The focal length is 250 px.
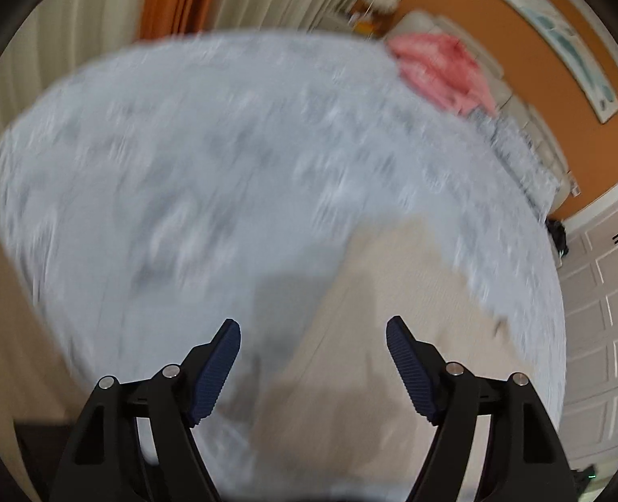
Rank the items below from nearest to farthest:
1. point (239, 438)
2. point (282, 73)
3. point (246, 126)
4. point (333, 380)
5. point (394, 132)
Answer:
1. point (239, 438)
2. point (333, 380)
3. point (246, 126)
4. point (282, 73)
5. point (394, 132)

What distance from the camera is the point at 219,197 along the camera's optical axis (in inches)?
8.18

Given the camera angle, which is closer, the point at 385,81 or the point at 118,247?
the point at 118,247

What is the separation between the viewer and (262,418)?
148 mm

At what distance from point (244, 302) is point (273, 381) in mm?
63

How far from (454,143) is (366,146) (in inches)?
18.76

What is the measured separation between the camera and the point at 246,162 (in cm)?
23.6

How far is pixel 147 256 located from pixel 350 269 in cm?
17.8

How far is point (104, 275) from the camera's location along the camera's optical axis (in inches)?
5.46

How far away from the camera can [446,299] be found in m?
0.283

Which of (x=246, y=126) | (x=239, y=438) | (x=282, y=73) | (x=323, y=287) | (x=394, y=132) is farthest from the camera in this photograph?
(x=394, y=132)

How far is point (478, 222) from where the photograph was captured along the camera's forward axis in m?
0.441

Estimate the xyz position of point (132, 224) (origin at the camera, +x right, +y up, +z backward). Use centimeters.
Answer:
(-14.3, 2.2, -16.3)

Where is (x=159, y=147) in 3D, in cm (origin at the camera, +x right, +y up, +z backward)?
(-15.0, 10.5, -20.1)

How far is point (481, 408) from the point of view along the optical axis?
56mm

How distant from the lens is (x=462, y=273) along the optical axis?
1.073ft

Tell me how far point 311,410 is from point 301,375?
31 mm

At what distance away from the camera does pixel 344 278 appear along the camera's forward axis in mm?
227

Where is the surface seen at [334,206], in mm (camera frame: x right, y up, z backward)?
(27, 47, -261)

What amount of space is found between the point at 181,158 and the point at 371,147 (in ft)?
0.896

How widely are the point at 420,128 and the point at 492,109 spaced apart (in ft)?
3.471

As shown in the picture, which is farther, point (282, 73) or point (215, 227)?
point (282, 73)

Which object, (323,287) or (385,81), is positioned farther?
(385,81)
